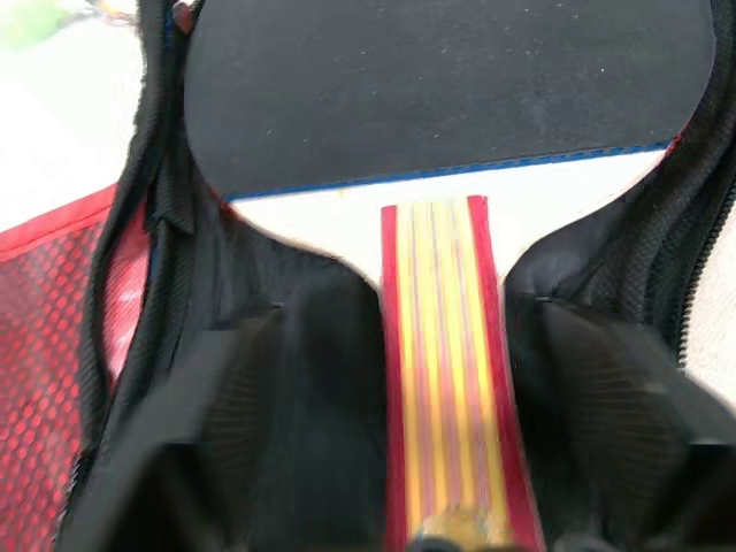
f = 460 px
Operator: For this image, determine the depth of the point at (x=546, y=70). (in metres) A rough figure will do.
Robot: The camera is 0.12m from the point at (x=546, y=70).
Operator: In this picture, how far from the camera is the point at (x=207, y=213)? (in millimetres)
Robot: Approximately 134mm.
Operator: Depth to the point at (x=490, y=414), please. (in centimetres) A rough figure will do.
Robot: 9cm or so.
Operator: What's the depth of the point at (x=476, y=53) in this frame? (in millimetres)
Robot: Around 127mm.
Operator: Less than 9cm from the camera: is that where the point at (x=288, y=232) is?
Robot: No.
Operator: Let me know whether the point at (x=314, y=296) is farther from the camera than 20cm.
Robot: No.
